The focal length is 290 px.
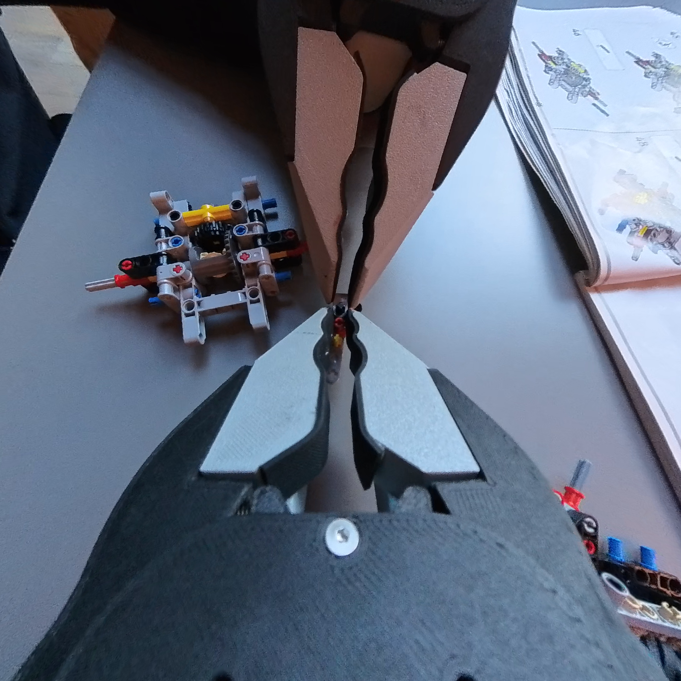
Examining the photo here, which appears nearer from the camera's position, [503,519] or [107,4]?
[503,519]

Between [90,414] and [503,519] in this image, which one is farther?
[90,414]

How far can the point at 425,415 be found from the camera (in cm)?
7.9

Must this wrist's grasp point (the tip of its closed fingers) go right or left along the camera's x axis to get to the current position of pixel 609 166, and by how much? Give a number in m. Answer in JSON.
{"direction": "right", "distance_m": 0.180}

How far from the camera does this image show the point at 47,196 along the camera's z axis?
0.174 meters

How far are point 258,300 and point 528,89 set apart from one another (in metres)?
0.255

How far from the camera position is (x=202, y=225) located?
150 mm

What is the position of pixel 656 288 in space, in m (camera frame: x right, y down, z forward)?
(0.194, -0.032, 0.175)

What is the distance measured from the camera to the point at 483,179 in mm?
198

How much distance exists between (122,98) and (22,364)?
190 millimetres

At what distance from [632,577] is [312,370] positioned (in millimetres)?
169

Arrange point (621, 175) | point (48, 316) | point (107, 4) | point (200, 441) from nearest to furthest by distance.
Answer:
point (200, 441) → point (48, 316) → point (621, 175) → point (107, 4)

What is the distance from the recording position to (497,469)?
65 millimetres

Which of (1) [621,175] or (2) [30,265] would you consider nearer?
(2) [30,265]

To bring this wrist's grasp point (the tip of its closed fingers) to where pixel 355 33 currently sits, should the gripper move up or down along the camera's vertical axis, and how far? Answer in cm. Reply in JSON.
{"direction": "up", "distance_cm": 10.2}

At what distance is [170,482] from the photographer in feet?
0.203

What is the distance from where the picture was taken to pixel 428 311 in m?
0.168

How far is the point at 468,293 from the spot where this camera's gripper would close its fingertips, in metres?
0.081

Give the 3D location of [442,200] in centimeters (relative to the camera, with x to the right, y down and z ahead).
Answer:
(6.8, -9.4, 19.1)

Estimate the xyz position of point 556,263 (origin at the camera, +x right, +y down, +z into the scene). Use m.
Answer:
(0.137, -0.049, 0.182)

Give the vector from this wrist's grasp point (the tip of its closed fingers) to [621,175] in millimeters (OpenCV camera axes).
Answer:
(186, -95, 36)

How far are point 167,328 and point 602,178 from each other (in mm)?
285

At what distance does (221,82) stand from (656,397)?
343 mm

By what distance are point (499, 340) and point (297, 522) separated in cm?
15.4

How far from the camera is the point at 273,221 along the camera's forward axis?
179mm

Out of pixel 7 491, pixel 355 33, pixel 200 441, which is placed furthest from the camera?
pixel 7 491

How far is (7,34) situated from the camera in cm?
117.1
